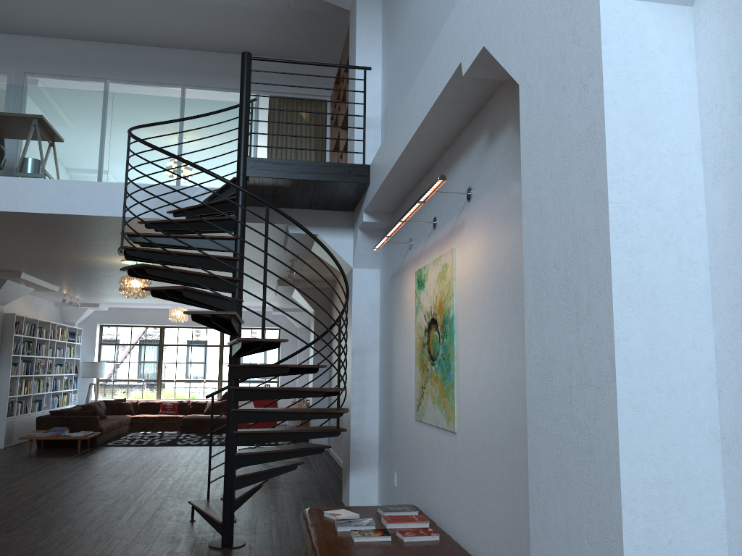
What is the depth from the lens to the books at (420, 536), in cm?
387.8
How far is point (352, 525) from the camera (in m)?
4.087
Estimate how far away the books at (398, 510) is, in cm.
451.7
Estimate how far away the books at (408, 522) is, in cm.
420.2
